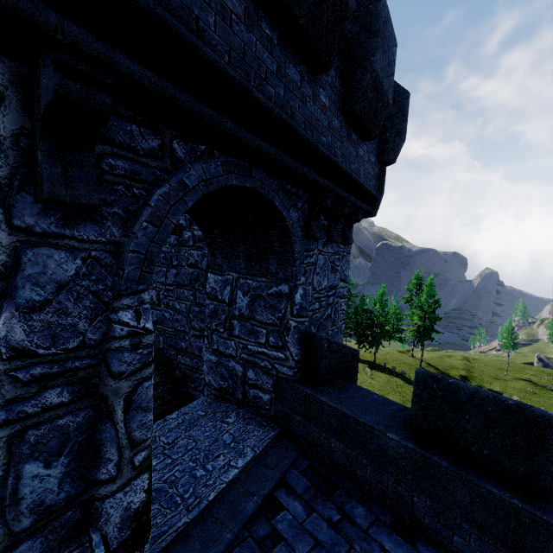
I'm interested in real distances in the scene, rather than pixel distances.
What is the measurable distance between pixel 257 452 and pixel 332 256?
4.17 m

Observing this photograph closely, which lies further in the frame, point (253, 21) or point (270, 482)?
point (270, 482)

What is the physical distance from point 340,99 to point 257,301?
12.6 ft

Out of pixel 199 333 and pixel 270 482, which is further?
pixel 199 333

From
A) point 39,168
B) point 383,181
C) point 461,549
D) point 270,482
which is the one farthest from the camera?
point 383,181

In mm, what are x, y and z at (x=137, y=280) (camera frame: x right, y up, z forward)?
(-1215, -34, 2422)

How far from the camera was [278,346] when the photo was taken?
5.17 metres

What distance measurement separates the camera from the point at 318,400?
178 inches

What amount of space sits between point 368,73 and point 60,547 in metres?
6.65

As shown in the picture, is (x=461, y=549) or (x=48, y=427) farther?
(x=461, y=549)

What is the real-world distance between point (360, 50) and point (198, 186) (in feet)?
12.8

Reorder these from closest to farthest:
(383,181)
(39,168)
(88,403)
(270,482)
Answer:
(39,168)
(88,403)
(270,482)
(383,181)

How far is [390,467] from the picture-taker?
3.68 m

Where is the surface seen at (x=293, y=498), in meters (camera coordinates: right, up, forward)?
(0.23, -3.09, 3.84)

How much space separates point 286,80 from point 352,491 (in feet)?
18.2

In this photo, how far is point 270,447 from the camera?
4730 mm

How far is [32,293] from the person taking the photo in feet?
6.10

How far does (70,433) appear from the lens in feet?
7.04

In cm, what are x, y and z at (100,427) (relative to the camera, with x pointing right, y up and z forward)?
(-145, -124, 228)

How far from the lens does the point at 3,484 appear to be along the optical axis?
1836 millimetres

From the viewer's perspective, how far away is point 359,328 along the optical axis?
123 feet

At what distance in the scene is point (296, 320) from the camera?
4961mm

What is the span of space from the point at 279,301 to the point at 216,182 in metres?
2.65
